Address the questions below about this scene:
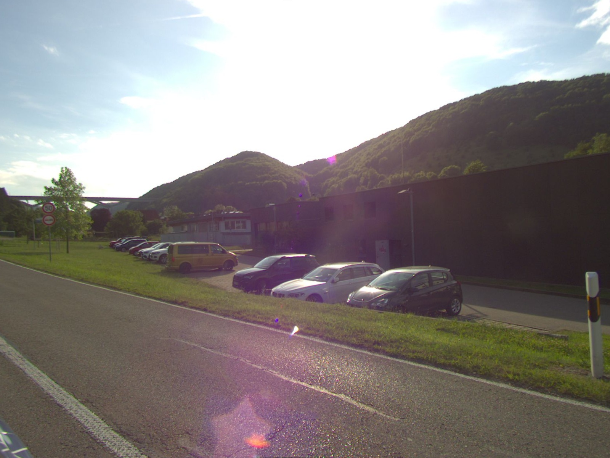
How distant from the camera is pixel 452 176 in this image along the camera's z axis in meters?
22.6

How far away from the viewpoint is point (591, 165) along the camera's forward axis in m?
16.9

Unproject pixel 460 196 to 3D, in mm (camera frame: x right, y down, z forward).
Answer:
(8908, -1804, 22173)

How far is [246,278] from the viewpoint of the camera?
1624 cm

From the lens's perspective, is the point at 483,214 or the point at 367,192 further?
the point at 367,192

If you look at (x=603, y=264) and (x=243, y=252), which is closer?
(x=603, y=264)

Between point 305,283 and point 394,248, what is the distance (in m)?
16.1

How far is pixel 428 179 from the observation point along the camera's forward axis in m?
24.0

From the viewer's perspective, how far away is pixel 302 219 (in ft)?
122

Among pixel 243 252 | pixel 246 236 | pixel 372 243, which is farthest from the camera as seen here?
pixel 246 236

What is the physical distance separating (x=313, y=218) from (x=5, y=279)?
92.1 feet

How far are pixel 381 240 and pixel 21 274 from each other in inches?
810

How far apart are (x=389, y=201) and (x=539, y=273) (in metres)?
10.4

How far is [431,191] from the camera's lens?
78.3 ft

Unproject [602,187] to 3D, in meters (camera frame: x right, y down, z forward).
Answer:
(12.60, -1.70, 16.64)

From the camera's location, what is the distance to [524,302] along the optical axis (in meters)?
14.0

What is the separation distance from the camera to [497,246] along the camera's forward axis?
67.4ft

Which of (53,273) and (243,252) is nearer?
(53,273)

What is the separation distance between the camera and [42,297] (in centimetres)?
859

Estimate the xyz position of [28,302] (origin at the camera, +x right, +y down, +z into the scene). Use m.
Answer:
(-5.90, 1.53, 7.91)

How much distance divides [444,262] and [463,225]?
2526mm

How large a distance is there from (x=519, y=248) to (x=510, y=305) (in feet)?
23.8

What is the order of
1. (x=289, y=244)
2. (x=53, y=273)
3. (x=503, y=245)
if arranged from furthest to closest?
(x=289, y=244) → (x=503, y=245) → (x=53, y=273)
